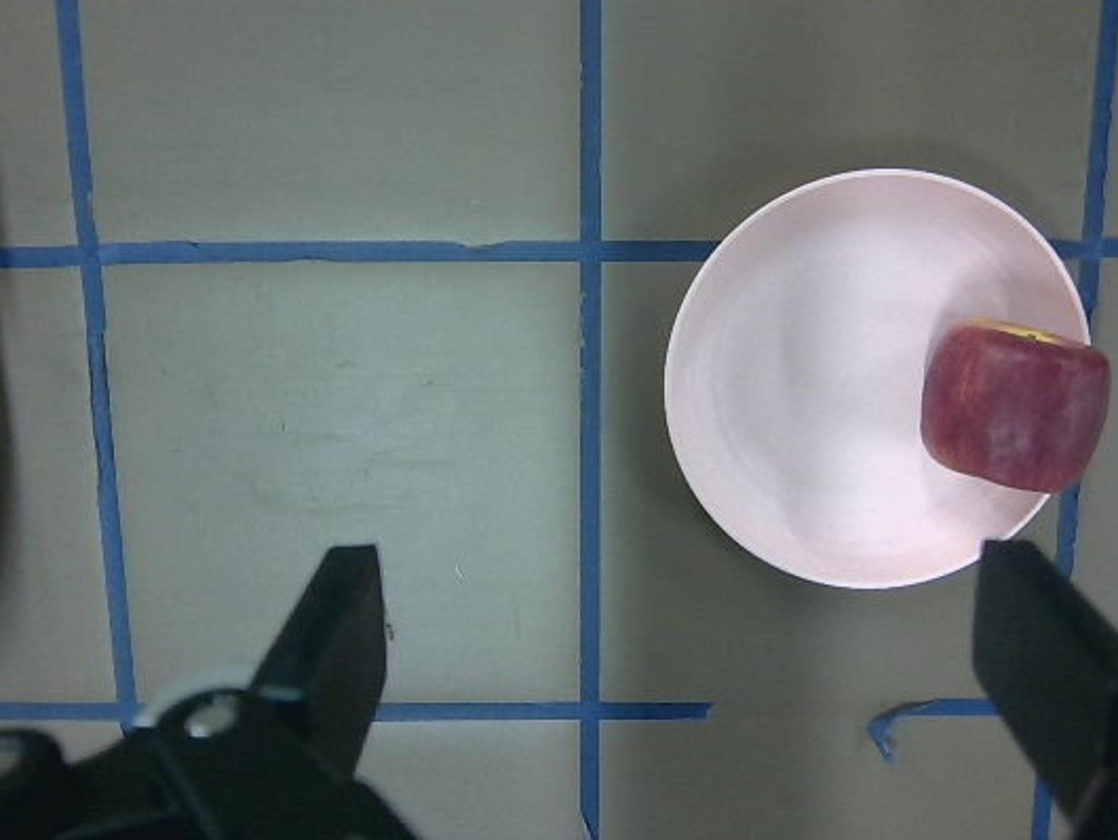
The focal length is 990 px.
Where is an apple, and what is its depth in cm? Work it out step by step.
Location: (1013, 395)
Edge pixels: (992, 479), (1034, 329)
Apparent size = √((1034 − 992)² + (479 − 329)²) = 156 px
Actual size ≈ 6.6 cm
Distance = focal length × actual size ÷ apparent size = 990 × 6.6 ÷ 156 = 41.9 cm
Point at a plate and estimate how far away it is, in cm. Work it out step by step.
Location: (811, 321)
Edge pixels: (816, 581), (923, 171)
Apparent size = √((923 − 816)² + (581 − 171)²) = 424 px
Actual size ≈ 19.6 cm
Distance = focal length × actual size ÷ apparent size = 990 × 19.6 ÷ 424 = 45.8 cm
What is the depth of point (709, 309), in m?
0.454
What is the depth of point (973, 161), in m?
0.461
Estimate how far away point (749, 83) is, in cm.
45.5
